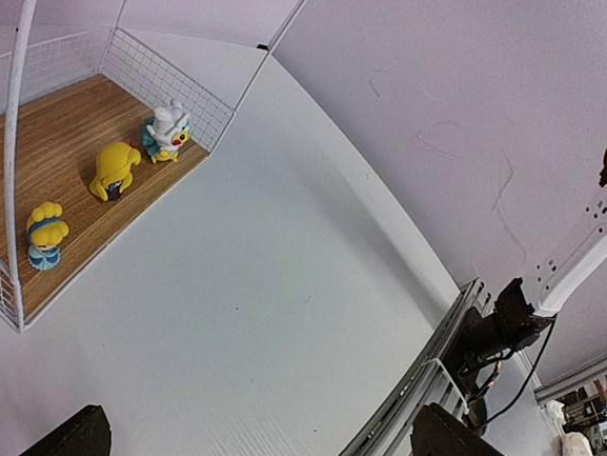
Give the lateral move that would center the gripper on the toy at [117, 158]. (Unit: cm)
12 centimeters to the left

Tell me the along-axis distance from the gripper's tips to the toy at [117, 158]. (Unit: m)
0.22 meters

